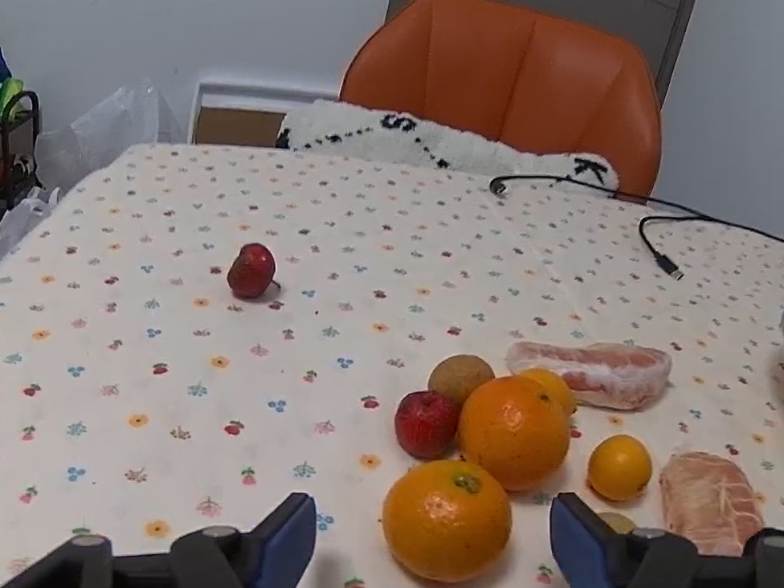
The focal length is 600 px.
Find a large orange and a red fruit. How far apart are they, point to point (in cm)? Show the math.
Large orange: at (516, 434), depth ≈ 20.3 cm
Red fruit: at (426, 419), depth ≈ 21.4 cm
Difference across the image ≈ 3.1 cm
Depth difference = 21.4 - 20.3 = 1.1 cm
Distance = √(difference across the image² + depth difference²) = √(3.1² + 1.1²) = 3.3 cm
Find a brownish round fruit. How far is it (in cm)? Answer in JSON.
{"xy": [458, 375], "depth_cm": 23.3}
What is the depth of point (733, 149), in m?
1.34
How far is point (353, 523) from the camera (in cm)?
19.1
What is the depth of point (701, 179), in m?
1.48
